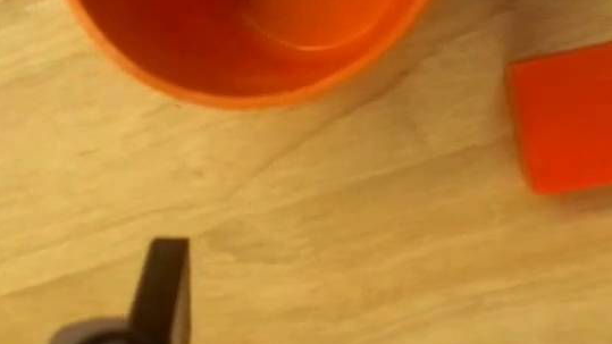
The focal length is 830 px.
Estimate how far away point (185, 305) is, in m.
0.145
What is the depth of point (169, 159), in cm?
24.5
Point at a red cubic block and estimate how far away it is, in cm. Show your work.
Position in the image: (592, 103)
Endpoints: (581, 49), (606, 186)
Span in the image = sqrt((606 - 581)^2 + (186 - 49)^2) = 139 px
Physical span ≈ 3.2 cm
Depth = focal length * physical span / span in the image = 830 * 3.2 / 139 = 19.1 cm
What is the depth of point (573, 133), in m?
0.195
